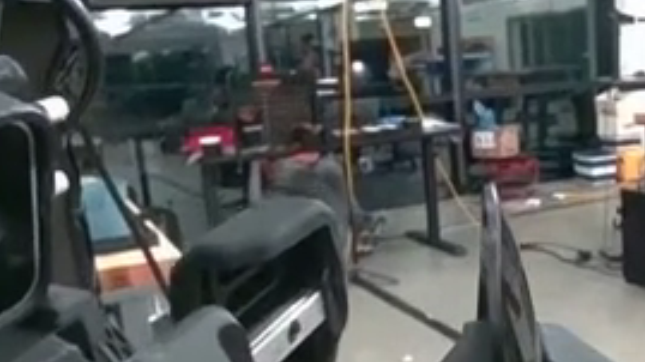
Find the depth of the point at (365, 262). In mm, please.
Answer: 4595 mm
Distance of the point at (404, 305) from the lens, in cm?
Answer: 380.5 cm
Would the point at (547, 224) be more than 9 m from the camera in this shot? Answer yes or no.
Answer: no
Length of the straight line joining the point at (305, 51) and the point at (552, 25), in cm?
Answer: 193.0 cm
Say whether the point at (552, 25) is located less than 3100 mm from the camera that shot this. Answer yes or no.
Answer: no
